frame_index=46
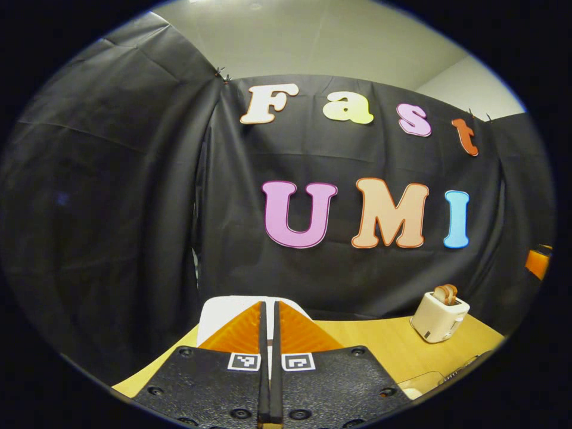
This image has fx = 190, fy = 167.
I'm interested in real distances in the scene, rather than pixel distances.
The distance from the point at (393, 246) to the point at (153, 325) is 1050mm.
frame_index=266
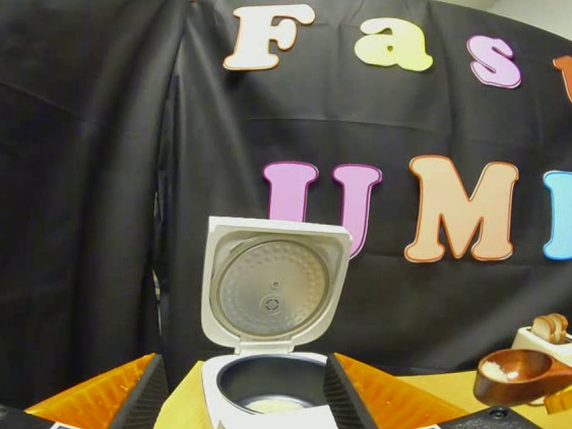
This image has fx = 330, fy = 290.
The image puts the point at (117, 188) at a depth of 677mm.
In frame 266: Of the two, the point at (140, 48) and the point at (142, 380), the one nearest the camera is the point at (142, 380).
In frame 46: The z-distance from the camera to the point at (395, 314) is 684mm.
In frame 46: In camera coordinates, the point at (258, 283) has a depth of 787mm.
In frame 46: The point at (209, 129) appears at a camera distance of 759mm.
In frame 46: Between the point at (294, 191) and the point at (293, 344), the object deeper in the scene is the point at (294, 191).
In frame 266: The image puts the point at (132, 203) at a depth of 714mm.
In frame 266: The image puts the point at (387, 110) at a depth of 828mm.
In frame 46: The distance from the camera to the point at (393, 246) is 704mm.
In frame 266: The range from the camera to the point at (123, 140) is 691mm.
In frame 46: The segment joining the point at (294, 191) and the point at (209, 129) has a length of 518mm.
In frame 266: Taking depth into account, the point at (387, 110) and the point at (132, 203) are 725mm apart.
